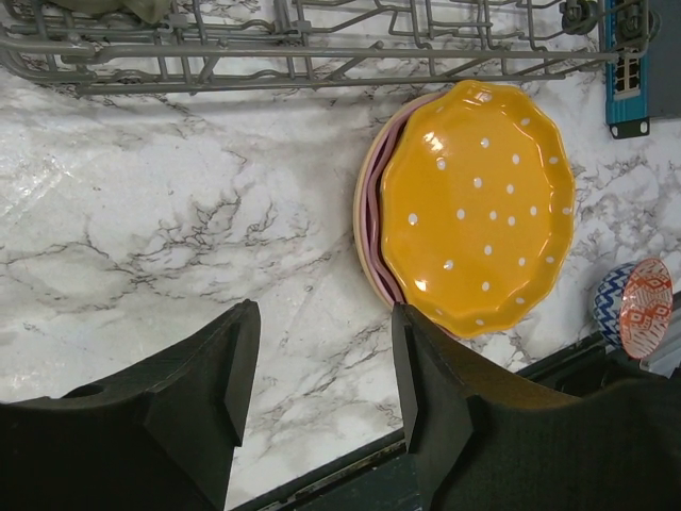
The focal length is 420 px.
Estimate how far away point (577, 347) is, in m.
0.52
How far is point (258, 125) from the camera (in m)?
0.29
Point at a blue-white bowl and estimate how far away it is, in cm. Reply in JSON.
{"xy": [610, 309], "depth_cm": 46.7}
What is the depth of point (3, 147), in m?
0.22
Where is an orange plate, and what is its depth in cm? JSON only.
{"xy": [479, 202], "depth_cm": 33.5}
